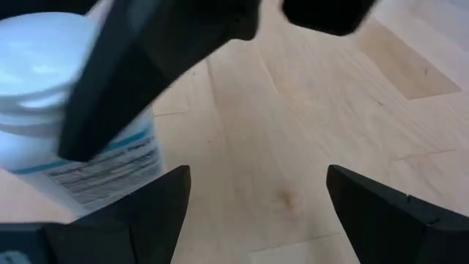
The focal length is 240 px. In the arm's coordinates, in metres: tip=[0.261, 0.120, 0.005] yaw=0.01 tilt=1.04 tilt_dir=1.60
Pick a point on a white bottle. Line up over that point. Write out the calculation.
White bottle: pixel (46, 39)
Going straight down, the gripper lands at: (256, 194)
Offset right in the image ≈ -0.078 m
Offset up in the image ≈ 0.024 m
Image right, in the arm's axes = (cos(yaw), sin(yaw)) = (cos(0.01), sin(0.01)) = (1.000, 0.010)
Image up, in the arm's axes = (-sin(yaw), cos(yaw)) = (-0.010, 1.000)
Move = offset right × image right + offset up × image up = -0.078 × (1.000, 0.010) + 0.024 × (-0.010, 1.000) = (-0.078, 0.023) m
New position = tip + move = (0.261, 0.120) + (-0.078, 0.023) = (0.183, 0.143) m
Distance to move = √((-0.078)² + 0.023²) = 0.081 m
Lined up to begin with (within 0.02 m)? 0.081 ≥ 0.02, so no
